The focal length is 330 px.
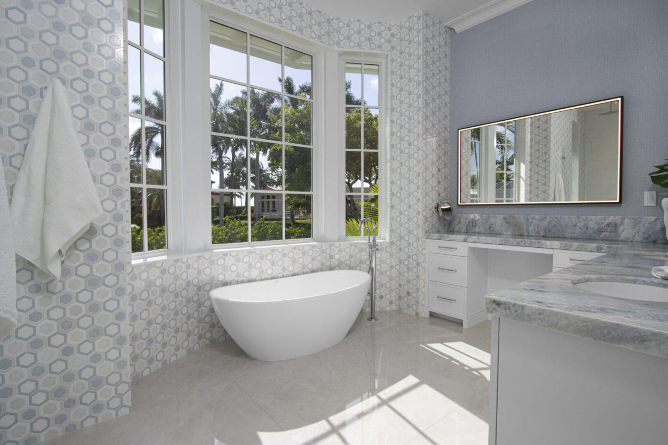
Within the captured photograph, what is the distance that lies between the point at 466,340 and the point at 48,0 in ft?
10.8

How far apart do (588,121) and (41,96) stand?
11.3ft

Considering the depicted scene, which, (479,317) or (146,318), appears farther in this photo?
(479,317)

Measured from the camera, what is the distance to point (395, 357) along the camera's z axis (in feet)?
7.75

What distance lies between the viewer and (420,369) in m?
2.17

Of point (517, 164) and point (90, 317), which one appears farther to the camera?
point (517, 164)

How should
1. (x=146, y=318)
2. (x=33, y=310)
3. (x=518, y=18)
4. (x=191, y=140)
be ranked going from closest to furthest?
(x=33, y=310) → (x=146, y=318) → (x=191, y=140) → (x=518, y=18)

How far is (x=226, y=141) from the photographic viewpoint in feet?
9.08

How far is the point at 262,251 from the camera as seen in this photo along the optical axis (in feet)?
9.04

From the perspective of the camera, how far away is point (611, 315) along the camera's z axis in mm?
583

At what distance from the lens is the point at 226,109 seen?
9.05 ft

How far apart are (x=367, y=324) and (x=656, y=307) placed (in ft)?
8.31

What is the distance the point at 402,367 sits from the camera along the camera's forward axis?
87.0 inches

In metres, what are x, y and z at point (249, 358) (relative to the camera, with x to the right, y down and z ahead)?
(-0.60, 0.98, 2.35)

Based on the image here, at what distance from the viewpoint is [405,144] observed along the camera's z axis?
329 cm

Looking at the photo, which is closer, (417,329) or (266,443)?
(266,443)

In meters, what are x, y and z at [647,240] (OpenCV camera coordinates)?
(2.18, 0.12, 2.29)

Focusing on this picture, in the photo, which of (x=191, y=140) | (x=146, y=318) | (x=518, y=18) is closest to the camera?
(x=146, y=318)

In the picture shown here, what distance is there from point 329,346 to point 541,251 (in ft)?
5.61

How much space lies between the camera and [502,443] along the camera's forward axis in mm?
705

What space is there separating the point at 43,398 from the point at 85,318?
15.0 inches

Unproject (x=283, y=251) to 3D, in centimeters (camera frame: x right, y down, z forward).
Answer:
(-44, 26, 287)

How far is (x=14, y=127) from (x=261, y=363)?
1.86 m
